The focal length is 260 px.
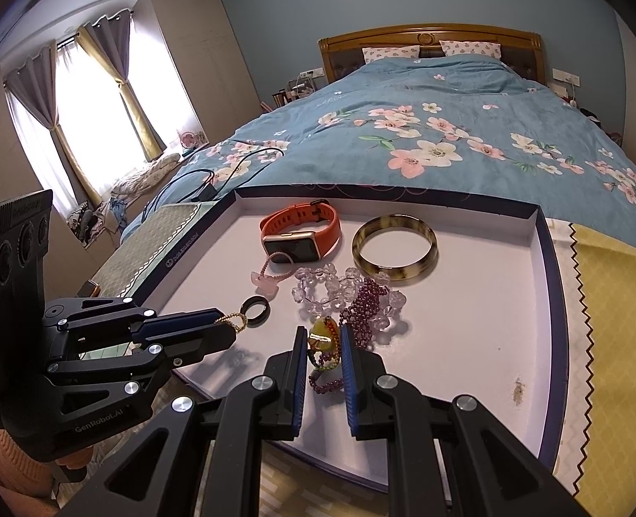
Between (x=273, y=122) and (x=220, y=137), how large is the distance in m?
1.488

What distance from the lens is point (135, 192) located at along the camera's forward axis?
1.668 m

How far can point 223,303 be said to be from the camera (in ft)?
0.643

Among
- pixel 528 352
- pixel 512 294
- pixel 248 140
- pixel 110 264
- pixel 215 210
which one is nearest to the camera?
pixel 528 352

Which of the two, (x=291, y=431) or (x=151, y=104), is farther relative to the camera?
(x=151, y=104)

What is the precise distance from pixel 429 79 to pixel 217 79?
6.528 ft

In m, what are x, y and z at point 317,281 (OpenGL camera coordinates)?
(0.000, -0.016, -0.179)

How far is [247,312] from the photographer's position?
0.180m

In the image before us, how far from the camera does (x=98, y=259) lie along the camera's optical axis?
1.458 metres

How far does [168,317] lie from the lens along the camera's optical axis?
5.27 inches

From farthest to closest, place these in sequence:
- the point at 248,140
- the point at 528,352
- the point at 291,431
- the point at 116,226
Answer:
the point at 116,226, the point at 248,140, the point at 528,352, the point at 291,431

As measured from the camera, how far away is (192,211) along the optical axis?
1.144 ft

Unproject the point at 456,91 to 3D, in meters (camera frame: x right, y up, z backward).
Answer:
(0.609, 0.756, -0.867)

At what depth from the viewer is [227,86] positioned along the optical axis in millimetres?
2094

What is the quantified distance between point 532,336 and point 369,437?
0.117 meters

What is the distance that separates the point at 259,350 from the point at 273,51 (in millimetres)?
2817

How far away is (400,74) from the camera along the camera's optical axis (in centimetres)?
123.3

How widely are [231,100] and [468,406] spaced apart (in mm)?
2850

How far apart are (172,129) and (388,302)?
9.079 ft

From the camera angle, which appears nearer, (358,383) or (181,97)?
(358,383)

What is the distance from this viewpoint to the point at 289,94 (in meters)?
2.080

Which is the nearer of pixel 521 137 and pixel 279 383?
pixel 279 383

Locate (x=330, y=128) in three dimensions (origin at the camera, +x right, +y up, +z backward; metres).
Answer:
(0.030, 0.313, -0.572)
